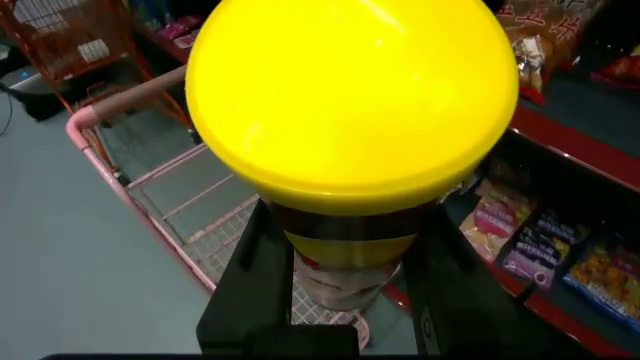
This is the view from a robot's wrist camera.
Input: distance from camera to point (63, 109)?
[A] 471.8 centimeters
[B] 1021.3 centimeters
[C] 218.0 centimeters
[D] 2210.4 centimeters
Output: C
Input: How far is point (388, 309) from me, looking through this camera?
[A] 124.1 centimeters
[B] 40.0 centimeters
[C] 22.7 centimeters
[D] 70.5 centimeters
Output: A
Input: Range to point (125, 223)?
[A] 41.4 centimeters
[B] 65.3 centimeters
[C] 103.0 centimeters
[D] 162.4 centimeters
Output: D
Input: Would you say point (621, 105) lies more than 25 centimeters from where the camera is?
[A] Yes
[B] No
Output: A
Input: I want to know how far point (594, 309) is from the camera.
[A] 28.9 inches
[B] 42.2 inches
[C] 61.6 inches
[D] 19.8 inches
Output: A
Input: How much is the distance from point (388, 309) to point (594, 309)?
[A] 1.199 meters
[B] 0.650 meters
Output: B
